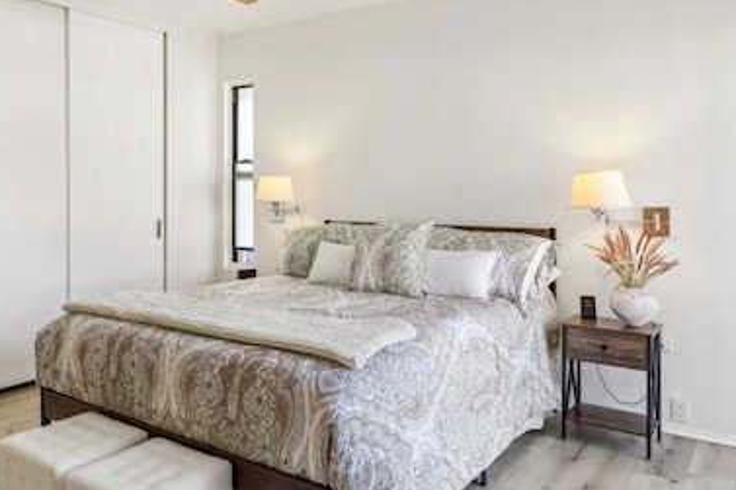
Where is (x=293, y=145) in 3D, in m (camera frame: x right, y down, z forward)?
(-0.63, -0.84, 5.04)

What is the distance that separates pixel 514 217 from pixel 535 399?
121 cm

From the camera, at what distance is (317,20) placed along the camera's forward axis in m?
4.80

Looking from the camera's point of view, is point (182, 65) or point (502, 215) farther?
point (182, 65)

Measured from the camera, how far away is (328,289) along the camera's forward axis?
373 cm

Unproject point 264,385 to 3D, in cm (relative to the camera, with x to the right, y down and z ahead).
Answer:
(-36, 48, 213)

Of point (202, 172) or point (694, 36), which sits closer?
point (694, 36)

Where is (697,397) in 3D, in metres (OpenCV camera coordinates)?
(1.77, 0.81, 3.62)

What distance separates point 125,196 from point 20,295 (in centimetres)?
109

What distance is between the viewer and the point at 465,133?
4218mm

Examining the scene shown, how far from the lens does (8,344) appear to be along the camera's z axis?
13.3 feet

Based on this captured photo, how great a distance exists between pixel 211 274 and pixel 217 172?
939 mm

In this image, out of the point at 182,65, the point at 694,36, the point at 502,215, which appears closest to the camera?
the point at 694,36

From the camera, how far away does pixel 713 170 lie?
137 inches

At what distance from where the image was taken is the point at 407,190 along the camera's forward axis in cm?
449

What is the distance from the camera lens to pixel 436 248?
377cm

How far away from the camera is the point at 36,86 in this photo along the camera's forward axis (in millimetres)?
4039

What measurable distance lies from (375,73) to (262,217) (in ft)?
5.32

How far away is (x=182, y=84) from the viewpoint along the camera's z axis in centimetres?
509

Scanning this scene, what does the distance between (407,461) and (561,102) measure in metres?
2.59

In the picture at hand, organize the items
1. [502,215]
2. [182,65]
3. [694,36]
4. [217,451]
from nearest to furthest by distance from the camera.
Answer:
[217,451] < [694,36] < [502,215] < [182,65]

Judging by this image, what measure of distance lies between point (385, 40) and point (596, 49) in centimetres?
148

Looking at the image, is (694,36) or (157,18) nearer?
(694,36)
